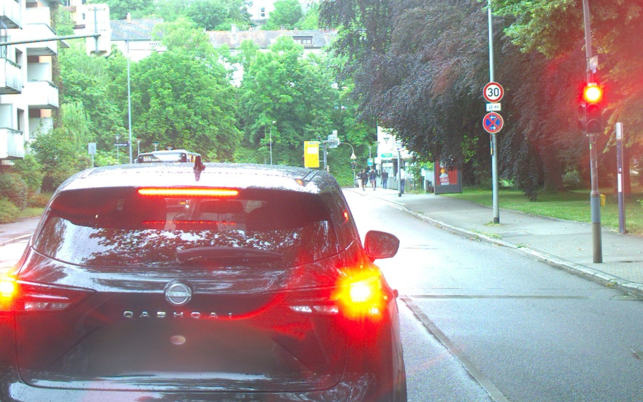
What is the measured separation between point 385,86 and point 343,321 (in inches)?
2143

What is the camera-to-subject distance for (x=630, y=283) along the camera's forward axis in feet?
64.8

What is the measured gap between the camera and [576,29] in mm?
32324

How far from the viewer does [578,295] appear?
1832 centimetres

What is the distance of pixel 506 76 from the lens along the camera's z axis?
47240mm

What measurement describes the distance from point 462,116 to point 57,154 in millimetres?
19557

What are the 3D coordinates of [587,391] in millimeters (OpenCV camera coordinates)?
(1974, 1407, 10011)

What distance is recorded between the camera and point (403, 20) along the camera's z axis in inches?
2382

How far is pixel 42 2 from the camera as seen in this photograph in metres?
69.5

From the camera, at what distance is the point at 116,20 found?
116 ft

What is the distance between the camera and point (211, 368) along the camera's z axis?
5132 millimetres

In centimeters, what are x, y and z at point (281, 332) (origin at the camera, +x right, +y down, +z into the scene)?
(-15, 49, 508)

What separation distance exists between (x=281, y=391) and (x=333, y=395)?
0.22 m

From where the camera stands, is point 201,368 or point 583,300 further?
point 583,300

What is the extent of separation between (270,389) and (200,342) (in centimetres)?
32

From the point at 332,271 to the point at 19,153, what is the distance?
48974mm

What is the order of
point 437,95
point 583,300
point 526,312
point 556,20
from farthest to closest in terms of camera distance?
point 437,95, point 556,20, point 583,300, point 526,312

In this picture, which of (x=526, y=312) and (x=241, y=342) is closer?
(x=241, y=342)

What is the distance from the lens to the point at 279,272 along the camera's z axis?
17.4ft

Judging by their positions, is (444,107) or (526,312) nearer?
(526,312)

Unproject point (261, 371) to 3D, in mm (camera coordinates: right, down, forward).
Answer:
(-226, 644, 5100)

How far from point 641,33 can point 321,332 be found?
104ft

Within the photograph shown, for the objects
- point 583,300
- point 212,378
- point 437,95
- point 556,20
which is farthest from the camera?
point 437,95
